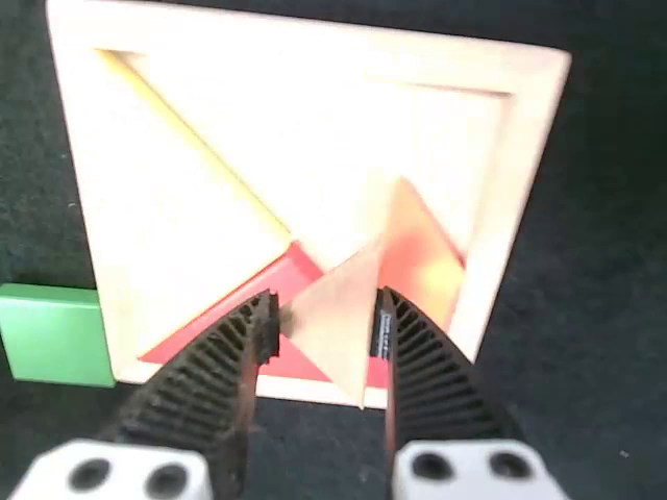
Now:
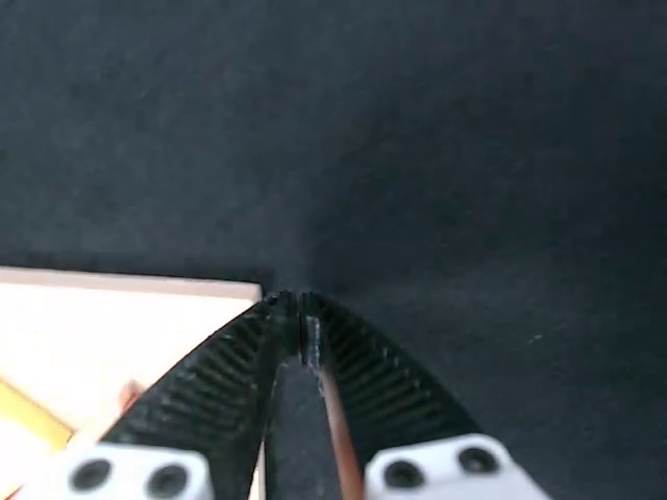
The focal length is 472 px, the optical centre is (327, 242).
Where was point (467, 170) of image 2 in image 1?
out of view
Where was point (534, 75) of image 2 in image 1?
out of view
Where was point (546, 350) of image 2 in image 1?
out of view
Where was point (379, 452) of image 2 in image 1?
on the gripper
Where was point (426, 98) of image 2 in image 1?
out of view
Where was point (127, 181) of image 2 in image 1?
out of view
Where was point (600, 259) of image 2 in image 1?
out of view
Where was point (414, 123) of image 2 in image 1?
out of view
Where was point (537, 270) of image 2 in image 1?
out of view
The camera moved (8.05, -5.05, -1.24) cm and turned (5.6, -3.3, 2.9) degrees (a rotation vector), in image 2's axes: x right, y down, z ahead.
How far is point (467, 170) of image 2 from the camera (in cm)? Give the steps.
In image 1: out of view, so can't triangulate
Estimated depth ≈ 11.6 cm
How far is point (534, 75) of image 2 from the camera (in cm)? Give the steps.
In image 1: out of view, so can't triangulate
Estimated depth ≈ 10.6 cm
